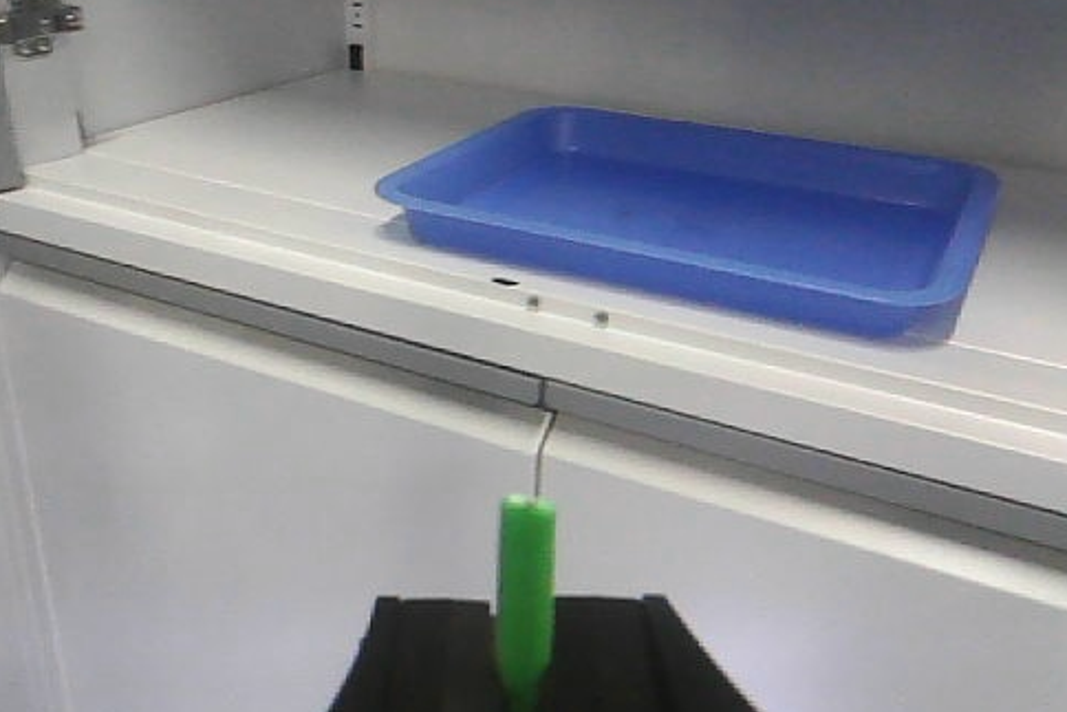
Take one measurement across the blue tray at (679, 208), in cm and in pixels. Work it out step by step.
Physical span ~ 32.4 cm
Endpoints: (417, 163), (976, 260)
Span in pixels = sqrt((976 - 417)**2 + (260 - 163)**2) = 567 px
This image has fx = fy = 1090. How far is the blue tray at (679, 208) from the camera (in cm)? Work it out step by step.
Depth = focal length * physical span / span in pixels = 1090 * 32.4 / 567 = 62.3 cm
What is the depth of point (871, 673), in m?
0.519
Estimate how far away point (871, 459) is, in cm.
48.7
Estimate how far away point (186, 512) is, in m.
0.748
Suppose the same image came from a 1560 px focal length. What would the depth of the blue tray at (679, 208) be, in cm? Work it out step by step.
Depth = focal length * physical span / span in pixels = 1560 * 32.4 / 567 = 89.1 cm
